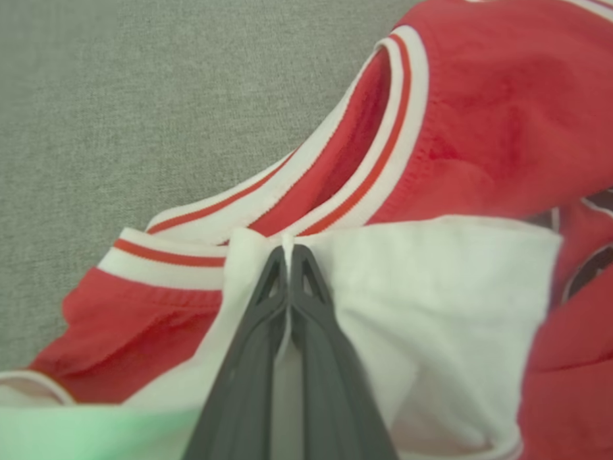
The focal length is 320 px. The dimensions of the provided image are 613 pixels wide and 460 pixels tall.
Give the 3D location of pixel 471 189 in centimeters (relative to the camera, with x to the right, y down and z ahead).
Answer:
(5.7, -1.4, 11.3)

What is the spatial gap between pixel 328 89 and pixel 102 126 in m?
0.106

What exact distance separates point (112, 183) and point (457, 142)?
5.48 inches

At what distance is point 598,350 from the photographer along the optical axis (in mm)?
100

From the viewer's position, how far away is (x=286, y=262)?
0.096m

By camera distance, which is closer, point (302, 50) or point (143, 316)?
point (143, 316)

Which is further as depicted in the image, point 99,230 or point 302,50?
point 302,50

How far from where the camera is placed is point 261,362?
0.066 metres

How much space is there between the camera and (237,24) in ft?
0.558

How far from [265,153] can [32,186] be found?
99mm

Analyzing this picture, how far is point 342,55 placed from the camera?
0.549 ft

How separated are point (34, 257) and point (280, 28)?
15.9 cm

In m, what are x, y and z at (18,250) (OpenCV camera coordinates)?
(-0.113, 0.008, 0.115)

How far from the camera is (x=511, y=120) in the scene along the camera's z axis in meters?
0.128

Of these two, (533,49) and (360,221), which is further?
(533,49)

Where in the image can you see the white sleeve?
[423, 312]

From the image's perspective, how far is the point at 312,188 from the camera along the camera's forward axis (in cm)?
12.3

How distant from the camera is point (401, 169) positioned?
11.9 centimetres
